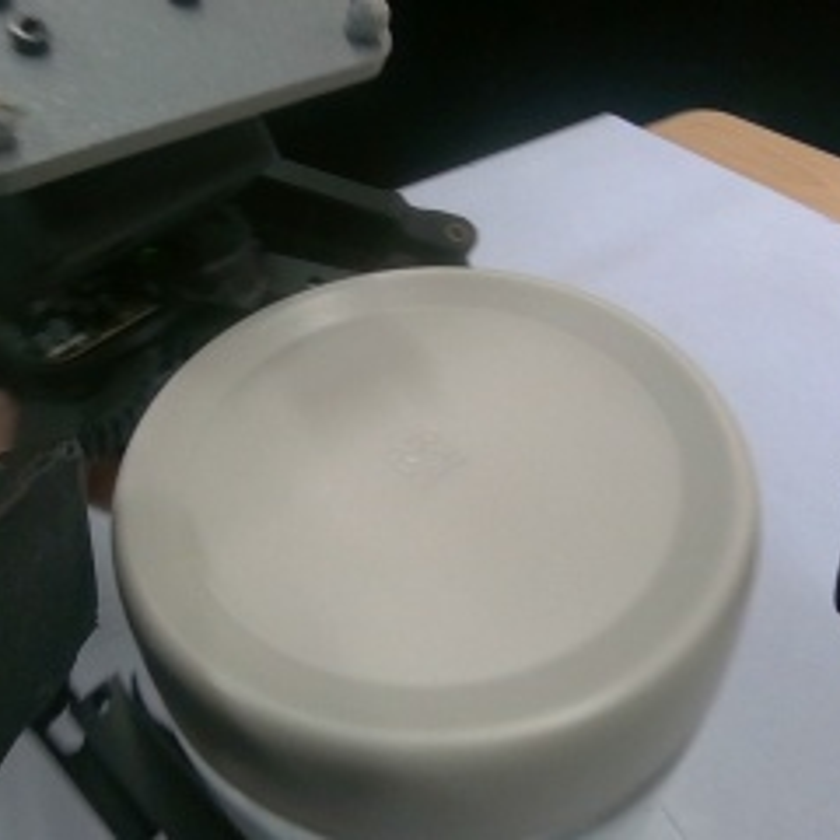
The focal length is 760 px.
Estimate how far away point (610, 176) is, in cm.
50.6
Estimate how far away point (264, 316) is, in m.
0.10
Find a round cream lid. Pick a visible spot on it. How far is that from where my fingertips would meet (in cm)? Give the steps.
Where the fingertips would meet: pixel (454, 463), depth: about 11.2 cm
Round cream lid: pixel (435, 481), depth: about 8.3 cm
Forward = object depth - fingertip depth = 8.3 - 11.2 = -2.9 cm
Right of the fingertips: about -0.4 cm
Down from the fingertips: about 0.0 cm
Total distance = sqrt(forward^2 + right^2 + down^2) = sqrt((-2.9)^2 + (-0.4)^2 + 0.0^2) = 2.9 cm
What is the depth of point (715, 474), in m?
0.08
